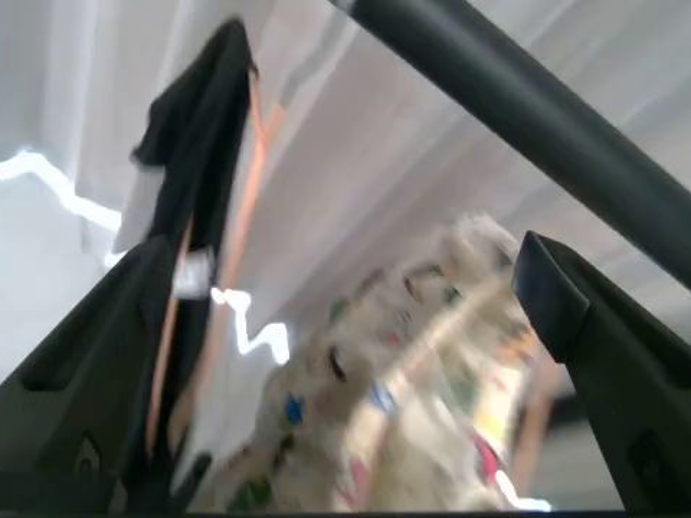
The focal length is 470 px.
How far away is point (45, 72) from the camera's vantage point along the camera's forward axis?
0.957 metres

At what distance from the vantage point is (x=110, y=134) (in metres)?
1.018

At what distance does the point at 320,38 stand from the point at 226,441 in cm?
91.4

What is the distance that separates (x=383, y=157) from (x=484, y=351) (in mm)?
634

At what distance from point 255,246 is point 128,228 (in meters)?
0.361

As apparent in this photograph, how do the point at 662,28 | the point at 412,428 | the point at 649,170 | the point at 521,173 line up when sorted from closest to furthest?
the point at 649,170
the point at 412,428
the point at 662,28
the point at 521,173

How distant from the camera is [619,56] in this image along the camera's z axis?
26.09 inches

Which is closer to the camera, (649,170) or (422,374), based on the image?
(649,170)

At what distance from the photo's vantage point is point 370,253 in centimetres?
103.8

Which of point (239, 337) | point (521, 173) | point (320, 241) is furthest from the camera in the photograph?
point (239, 337)

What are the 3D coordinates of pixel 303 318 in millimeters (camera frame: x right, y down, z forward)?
(-117, 162, 1268)

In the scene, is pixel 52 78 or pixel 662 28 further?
pixel 52 78

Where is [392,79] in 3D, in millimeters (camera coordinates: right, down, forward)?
(75, -291, 761)

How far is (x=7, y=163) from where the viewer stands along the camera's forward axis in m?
1.135

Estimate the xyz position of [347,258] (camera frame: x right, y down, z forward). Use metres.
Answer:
(0.003, -0.002, 1.069)

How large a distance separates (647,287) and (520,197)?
0.294 meters

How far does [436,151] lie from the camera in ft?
2.705

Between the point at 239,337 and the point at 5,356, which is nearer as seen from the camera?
the point at 5,356

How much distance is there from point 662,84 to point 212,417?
1.096 m

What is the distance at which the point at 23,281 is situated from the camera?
1041 millimetres

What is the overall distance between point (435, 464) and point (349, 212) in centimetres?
74.1

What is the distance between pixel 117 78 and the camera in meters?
0.904

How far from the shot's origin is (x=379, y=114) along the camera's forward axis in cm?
81.1
